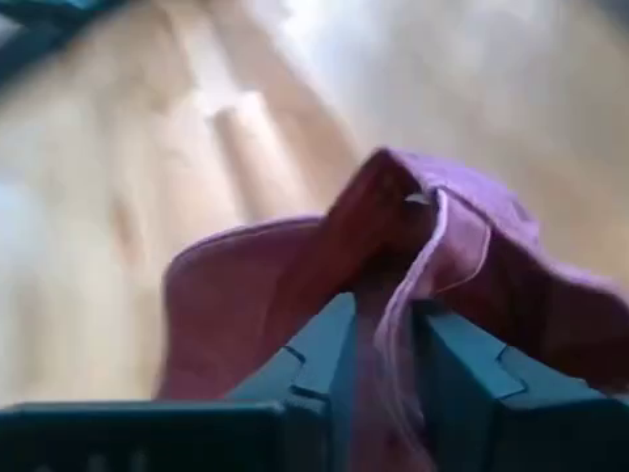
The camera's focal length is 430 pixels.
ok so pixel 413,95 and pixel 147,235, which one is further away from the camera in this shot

pixel 147,235

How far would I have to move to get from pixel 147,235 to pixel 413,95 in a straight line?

21.6 centimetres

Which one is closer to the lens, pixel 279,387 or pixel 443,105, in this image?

pixel 279,387

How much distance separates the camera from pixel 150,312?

29.6 centimetres

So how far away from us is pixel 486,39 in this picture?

27.0 centimetres

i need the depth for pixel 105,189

36.4 centimetres

